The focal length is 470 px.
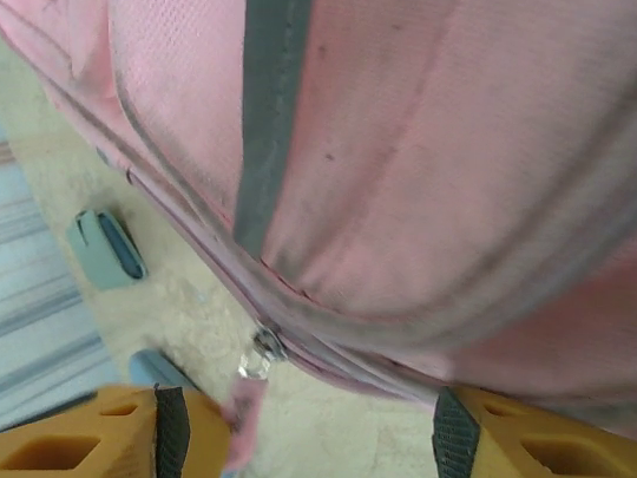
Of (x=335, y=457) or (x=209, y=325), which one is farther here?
(x=209, y=325)

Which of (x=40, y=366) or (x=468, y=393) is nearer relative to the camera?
(x=468, y=393)

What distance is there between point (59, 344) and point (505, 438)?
69.1 cm

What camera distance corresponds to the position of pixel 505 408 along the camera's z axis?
0.265 ft

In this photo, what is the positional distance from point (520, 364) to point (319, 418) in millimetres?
254

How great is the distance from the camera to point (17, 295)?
609mm

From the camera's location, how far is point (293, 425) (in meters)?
0.34

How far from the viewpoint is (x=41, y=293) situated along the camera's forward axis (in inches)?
24.69

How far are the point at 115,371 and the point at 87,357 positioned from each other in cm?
4.4

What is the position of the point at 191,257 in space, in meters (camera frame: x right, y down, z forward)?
(-0.097, 0.015, 0.354)

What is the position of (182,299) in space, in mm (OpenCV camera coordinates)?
(-117, 52, 397)

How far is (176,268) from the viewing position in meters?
0.38

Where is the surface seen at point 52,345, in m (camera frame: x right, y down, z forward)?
(-0.366, 0.146, 0.625)

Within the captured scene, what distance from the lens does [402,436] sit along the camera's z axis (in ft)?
0.86

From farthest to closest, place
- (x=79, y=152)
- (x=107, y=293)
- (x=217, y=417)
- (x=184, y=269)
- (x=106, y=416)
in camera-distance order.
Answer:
(x=107, y=293) → (x=79, y=152) → (x=184, y=269) → (x=217, y=417) → (x=106, y=416)

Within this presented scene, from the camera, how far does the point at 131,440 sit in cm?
6.9

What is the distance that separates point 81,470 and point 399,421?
0.22m

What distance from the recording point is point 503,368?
0.08 metres

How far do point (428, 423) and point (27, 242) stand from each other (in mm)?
606

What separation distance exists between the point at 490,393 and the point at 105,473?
0.07m

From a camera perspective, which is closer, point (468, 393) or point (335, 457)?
point (468, 393)

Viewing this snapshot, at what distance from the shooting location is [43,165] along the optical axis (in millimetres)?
527

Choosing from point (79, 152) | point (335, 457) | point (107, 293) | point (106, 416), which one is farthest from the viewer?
point (107, 293)
